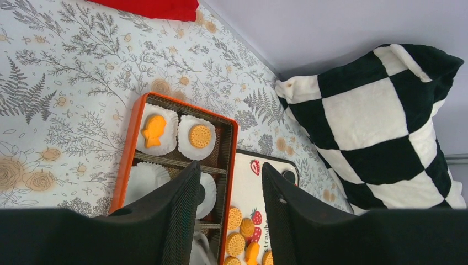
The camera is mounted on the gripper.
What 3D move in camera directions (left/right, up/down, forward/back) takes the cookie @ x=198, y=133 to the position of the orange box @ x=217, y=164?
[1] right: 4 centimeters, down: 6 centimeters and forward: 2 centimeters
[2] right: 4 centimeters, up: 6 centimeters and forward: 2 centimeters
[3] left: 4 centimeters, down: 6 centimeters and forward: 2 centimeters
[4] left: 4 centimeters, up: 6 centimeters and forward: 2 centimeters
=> 1
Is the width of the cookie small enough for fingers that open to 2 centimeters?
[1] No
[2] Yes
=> 1
